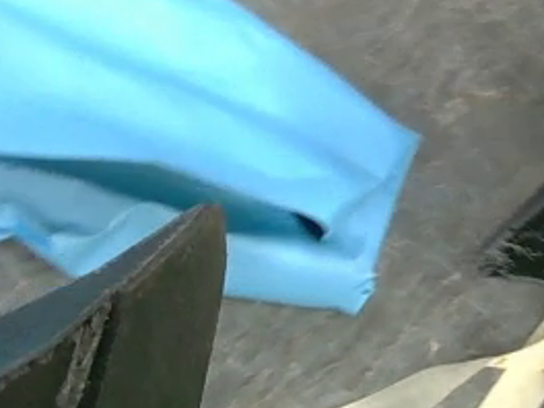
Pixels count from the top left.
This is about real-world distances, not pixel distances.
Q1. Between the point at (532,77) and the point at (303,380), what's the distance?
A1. 243 mm

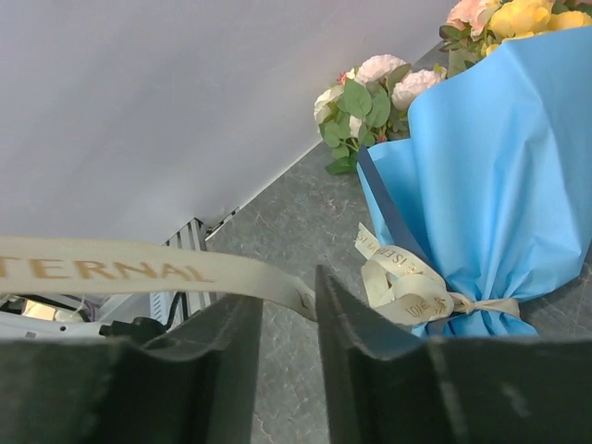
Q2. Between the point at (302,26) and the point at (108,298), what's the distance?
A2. 625 mm

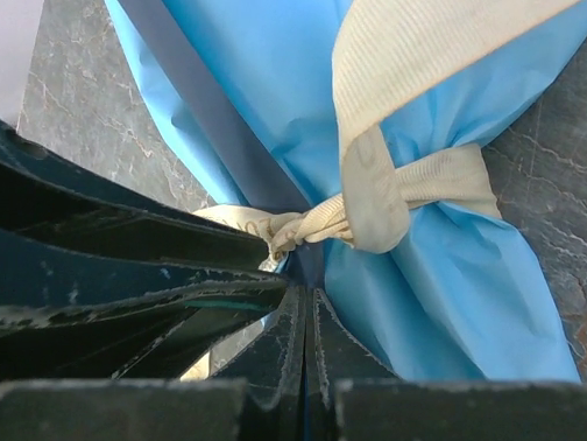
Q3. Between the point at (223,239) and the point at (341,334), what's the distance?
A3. 56 mm

